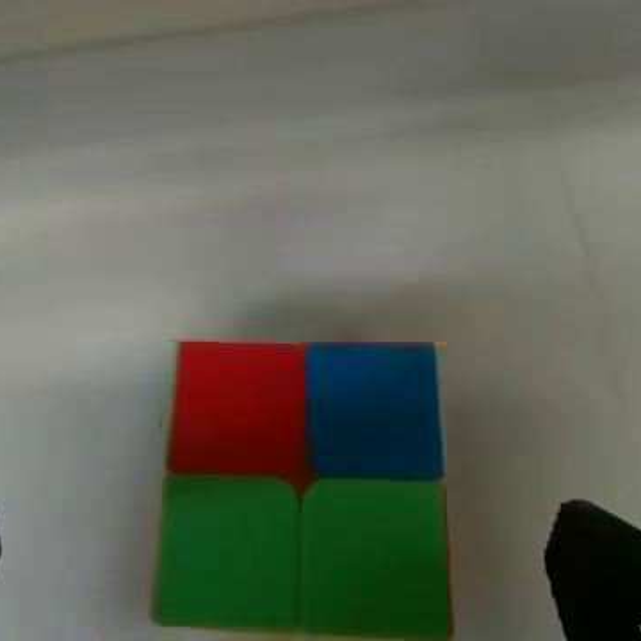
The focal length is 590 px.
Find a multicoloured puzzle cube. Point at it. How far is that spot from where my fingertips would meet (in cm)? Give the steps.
Where the fingertips would meet: pixel (274, 505), depth ≈ 9.9 cm
Multicoloured puzzle cube: pixel (305, 551), depth ≈ 10.0 cm
Forward = object depth − fingertip depth = 10.0 − 9.9 = 0.1 cm
Right of the fingertips ≈ 0.5 cm
Down from the fingertips ≈ 0.8 cm
Straight-line distance = √(forward² + right² + down²) = √(0.1² + 0.5² + 0.8²) = 0.9 cm
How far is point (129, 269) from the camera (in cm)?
17.2
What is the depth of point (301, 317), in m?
0.165
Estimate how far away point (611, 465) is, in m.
0.146
